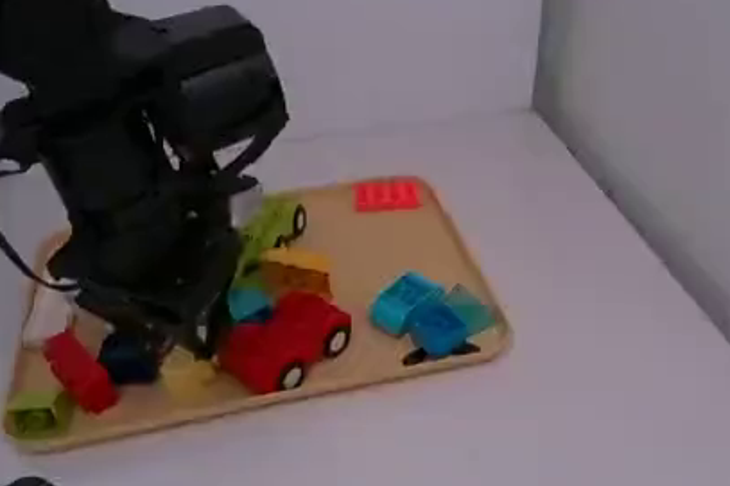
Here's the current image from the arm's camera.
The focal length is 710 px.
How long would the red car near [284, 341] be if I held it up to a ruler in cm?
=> 9.3
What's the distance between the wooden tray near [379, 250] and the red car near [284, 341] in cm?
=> 16.3
